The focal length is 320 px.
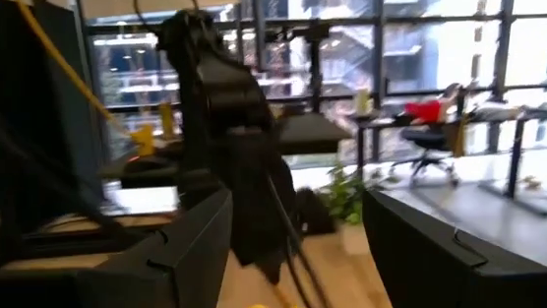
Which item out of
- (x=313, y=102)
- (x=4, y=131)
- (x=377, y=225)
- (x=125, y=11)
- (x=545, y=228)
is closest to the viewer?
(x=377, y=225)

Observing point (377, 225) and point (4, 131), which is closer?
point (377, 225)

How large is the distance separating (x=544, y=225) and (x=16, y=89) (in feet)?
12.620

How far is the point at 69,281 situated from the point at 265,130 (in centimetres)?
30.6

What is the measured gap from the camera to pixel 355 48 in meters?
3.567

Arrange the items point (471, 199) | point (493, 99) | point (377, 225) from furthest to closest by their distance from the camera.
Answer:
point (493, 99) > point (471, 199) > point (377, 225)

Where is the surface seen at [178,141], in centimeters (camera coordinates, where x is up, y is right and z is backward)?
(4.8, -35.1, -118.0)

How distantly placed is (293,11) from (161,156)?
121.17 inches

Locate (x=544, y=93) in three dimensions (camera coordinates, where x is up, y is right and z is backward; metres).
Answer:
(0.732, 3.299, -3.850)

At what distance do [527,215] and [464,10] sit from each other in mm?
2399

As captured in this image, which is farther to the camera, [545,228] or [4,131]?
[545,228]

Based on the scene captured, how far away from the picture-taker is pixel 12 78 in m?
2.105

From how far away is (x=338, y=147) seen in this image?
3.156 ft

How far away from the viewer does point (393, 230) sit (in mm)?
85

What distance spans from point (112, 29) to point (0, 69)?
1500mm

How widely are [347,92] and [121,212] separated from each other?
10.273 feet

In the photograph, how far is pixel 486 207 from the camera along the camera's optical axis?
268.5cm

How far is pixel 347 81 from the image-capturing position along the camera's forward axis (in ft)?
11.861

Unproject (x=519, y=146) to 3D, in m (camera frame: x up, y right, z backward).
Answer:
(0.069, 2.117, -2.727)

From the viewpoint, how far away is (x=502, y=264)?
0.195 feet

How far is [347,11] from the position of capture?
139.80 inches

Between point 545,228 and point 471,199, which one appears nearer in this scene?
point 545,228

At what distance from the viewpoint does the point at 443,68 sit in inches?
145.49
